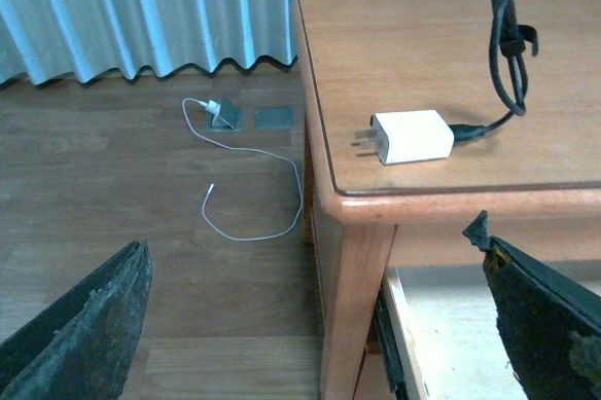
[request] Give the along-axis distance from the fingertip plane to the white plug located at 402,136. Use a full sentence.
[reply] Moving straight along its axis, the tool tip reaches the level of the white plug located at 402,136 after 17.7 cm.
[request] gripper axis vs the white plug located at 402,136: inside 4 cm?
[reply] No
